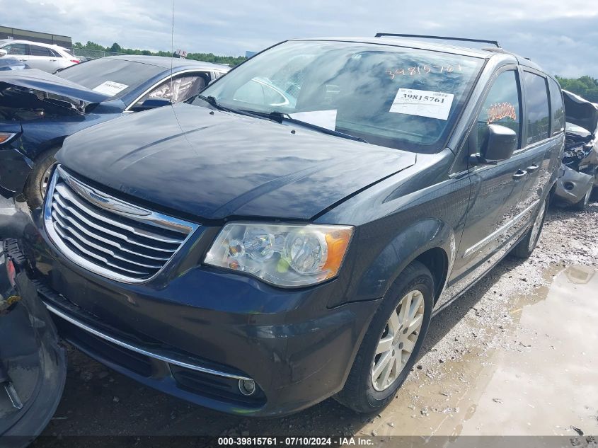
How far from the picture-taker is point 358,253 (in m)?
2.05

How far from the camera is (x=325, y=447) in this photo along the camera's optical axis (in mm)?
2426

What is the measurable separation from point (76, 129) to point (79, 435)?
2.87m

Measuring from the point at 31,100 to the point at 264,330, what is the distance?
3434mm

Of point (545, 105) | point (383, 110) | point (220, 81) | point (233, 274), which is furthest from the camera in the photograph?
point (545, 105)

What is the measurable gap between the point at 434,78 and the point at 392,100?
31cm

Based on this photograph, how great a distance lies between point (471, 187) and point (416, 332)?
2.84 ft

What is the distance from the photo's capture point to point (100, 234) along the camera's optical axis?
2.11 meters

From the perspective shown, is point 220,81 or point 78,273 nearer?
point 78,273

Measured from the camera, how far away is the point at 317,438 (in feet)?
8.07

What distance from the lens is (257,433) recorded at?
2.42 meters

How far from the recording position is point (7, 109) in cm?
423

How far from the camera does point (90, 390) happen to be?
102 inches

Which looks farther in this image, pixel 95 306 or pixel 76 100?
pixel 76 100

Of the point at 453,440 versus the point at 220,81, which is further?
the point at 220,81

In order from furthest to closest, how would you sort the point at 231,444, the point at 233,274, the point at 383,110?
the point at 383,110
the point at 231,444
the point at 233,274

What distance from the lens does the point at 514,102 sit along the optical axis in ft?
11.9

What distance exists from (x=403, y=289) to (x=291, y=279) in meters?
0.68

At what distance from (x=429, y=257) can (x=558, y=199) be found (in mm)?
5995

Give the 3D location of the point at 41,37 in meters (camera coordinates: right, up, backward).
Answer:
(-19.62, 14.18, -39.00)

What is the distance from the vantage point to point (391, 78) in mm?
3098

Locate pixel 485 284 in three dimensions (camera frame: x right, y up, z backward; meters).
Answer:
(1.73, -0.56, -4.74)

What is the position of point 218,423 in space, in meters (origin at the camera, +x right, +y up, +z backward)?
(-0.39, -0.96, -2.46)
